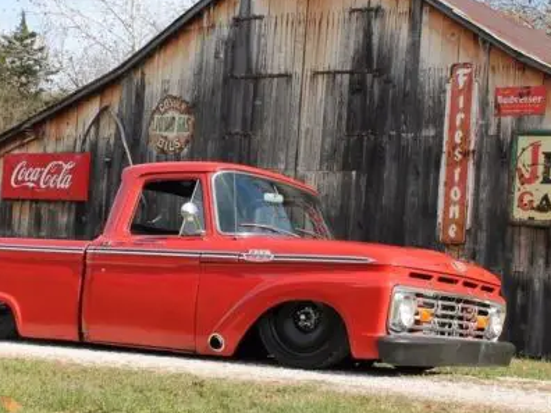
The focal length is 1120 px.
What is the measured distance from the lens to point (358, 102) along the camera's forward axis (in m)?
17.5

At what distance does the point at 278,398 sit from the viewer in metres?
6.63

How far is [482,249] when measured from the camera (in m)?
16.1

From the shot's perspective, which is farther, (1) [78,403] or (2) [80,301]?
(2) [80,301]

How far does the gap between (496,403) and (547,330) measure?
30.4 feet

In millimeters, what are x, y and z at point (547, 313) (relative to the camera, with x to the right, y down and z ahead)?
(3788, 1492, 15563)

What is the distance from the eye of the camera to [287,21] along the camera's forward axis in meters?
18.4

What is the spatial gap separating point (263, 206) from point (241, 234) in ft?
1.69

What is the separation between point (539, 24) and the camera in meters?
29.3

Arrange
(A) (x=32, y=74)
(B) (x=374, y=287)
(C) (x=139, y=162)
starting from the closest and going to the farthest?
(B) (x=374, y=287), (C) (x=139, y=162), (A) (x=32, y=74)

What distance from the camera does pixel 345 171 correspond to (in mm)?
17433

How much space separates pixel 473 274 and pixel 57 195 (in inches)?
499

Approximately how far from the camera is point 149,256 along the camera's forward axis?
927 cm

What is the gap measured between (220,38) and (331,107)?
8.59ft

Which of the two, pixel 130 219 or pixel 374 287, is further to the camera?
pixel 130 219

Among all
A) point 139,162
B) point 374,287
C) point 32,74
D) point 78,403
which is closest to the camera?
point 78,403

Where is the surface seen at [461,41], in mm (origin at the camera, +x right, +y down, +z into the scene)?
(2775, -2473, 16617)

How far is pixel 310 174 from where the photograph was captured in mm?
17815

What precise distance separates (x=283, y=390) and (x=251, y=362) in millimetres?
2133

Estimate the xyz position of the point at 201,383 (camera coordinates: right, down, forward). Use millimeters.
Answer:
(-467, 1109, 7053)

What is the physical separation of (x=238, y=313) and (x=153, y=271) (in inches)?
36.6

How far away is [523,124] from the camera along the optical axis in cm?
1582

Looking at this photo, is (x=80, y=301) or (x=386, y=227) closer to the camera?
(x=80, y=301)
